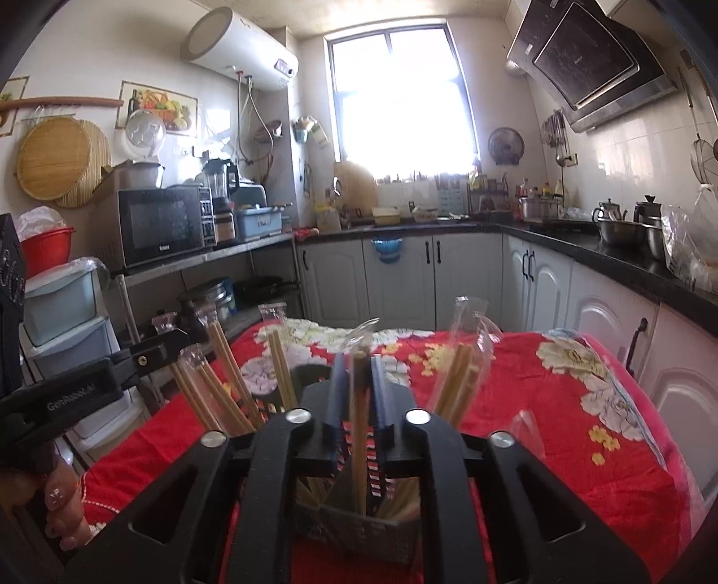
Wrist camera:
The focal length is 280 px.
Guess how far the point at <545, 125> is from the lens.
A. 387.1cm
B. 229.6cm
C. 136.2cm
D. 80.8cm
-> C.
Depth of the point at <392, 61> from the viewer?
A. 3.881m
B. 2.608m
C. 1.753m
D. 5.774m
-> C.
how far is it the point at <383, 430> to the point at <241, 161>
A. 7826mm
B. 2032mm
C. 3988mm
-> B.
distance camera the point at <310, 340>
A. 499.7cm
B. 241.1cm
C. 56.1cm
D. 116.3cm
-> C.
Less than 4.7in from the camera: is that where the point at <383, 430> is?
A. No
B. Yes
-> B.
